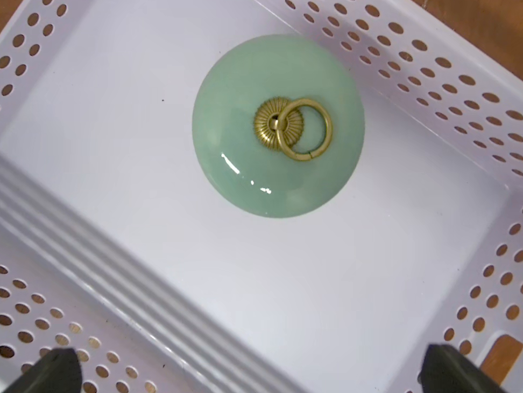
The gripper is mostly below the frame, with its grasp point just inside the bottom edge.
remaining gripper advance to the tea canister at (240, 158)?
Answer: about 3.2 inches
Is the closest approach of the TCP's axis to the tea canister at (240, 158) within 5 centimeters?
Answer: yes
